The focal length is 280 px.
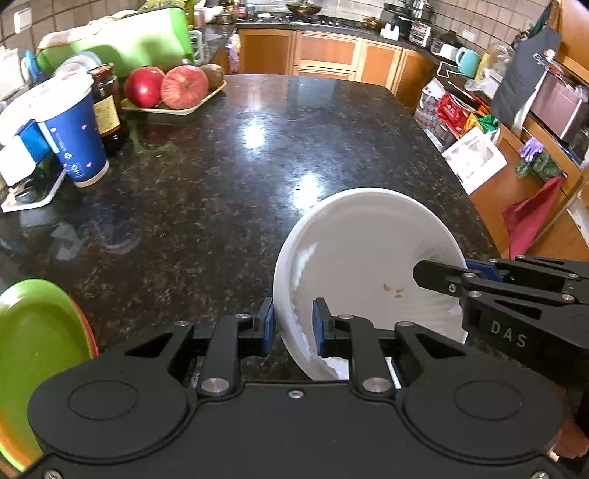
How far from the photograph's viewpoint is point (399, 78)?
7.425ft

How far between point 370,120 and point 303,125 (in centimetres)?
12.9

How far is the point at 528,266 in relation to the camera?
135 millimetres

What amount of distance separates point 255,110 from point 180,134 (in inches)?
5.31

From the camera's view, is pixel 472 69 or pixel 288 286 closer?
pixel 288 286

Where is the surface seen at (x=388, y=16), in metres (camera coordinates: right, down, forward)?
(0.939, -2.319, 2.027)

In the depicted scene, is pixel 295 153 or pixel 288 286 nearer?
pixel 288 286

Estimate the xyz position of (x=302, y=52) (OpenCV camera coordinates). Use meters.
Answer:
(0.039, -1.677, 2.048)

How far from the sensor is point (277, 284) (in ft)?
0.441

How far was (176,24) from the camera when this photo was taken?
38.7 centimetres

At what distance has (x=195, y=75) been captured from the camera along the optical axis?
0.359m

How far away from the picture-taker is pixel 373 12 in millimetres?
2118

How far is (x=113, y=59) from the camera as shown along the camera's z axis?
0.418m

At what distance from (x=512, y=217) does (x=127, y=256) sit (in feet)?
5.350

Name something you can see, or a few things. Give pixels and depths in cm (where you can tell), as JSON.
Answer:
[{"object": "lime-green plastic plate", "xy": [33, 346]}, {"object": "dark speckled granite island counter", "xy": [228, 177], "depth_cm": 31.7}, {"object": "shallow white plastic dish", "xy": [364, 254], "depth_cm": 18.1}]

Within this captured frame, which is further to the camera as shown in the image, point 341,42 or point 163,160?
point 341,42

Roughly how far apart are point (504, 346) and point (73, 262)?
1.186 feet

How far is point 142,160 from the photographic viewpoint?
0.327 metres
